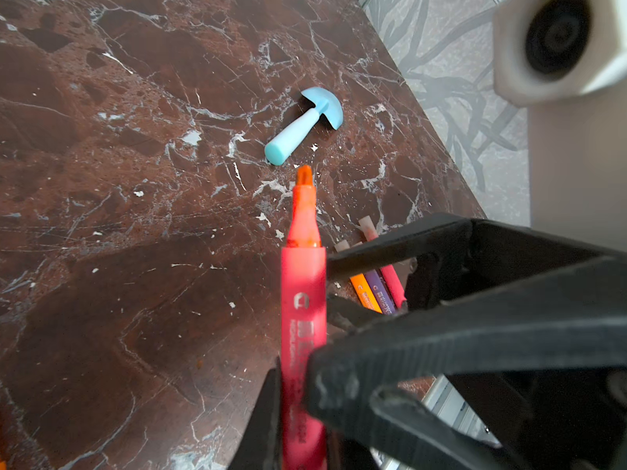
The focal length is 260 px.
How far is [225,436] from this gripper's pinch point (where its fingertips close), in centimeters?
13.5

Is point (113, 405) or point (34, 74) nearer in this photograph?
point (113, 405)

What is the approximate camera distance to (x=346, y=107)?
442 mm

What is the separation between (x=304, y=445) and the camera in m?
0.062

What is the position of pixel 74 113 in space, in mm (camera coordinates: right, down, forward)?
(-193, -92, 206)

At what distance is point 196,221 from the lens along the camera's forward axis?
0.230 metres

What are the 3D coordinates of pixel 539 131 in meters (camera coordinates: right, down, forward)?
(0.079, -0.034, 0.095)

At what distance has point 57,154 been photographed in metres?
0.190

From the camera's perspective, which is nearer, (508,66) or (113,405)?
(508,66)

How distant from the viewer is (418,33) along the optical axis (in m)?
0.662

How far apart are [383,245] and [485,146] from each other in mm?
669

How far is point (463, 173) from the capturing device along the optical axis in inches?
26.51

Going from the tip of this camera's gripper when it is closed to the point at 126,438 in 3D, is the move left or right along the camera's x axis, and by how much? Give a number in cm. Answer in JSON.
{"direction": "left", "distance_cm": 11.0}

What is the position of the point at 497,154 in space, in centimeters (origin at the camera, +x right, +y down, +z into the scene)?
(41.9, -17.3, 61.6)

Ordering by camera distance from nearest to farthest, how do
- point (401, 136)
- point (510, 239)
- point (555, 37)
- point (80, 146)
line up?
point (555, 37) < point (510, 239) < point (80, 146) < point (401, 136)

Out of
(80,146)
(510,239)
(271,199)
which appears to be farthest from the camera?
(271,199)

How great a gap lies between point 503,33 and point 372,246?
0.254 ft

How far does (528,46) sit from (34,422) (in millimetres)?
271

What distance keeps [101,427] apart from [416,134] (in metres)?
0.611

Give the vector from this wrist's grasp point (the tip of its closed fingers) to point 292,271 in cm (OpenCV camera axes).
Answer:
(-0.3, -4.0, -1.2)

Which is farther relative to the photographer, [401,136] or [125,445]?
[401,136]

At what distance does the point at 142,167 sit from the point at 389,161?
1.199 feet

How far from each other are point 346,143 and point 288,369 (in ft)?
1.212

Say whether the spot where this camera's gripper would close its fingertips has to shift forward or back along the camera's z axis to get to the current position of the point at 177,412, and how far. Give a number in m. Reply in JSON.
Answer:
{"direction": "forward", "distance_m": 0.080}

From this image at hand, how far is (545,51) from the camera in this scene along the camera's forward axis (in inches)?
3.20

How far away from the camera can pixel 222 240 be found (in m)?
0.236

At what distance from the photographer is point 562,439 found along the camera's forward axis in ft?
0.214
